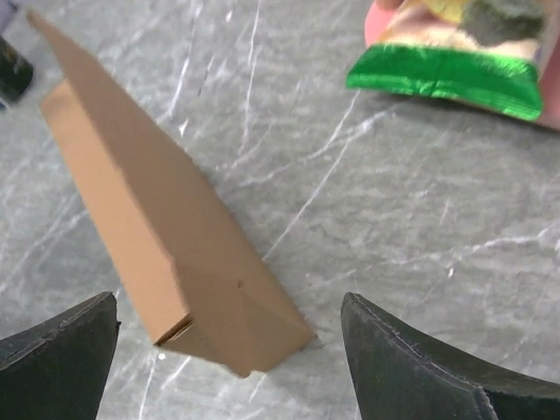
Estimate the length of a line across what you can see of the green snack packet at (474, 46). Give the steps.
True span ≈ 13.8 cm
Edge pixels: (386, 30), (548, 60)
Span in the image = √((548 - 386)² + (60 - 30)²) = 165 px
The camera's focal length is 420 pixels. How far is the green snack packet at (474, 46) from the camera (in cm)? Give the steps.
Depth = focal length × true span / span in the image = 420 × 13.8 / 165 = 35.1 cm
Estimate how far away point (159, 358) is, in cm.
43.3
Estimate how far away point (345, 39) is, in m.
0.51
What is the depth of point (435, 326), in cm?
35.7
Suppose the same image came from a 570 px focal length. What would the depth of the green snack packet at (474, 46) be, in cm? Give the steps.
Depth = focal length × true span / span in the image = 570 × 13.8 / 165 = 47.7 cm
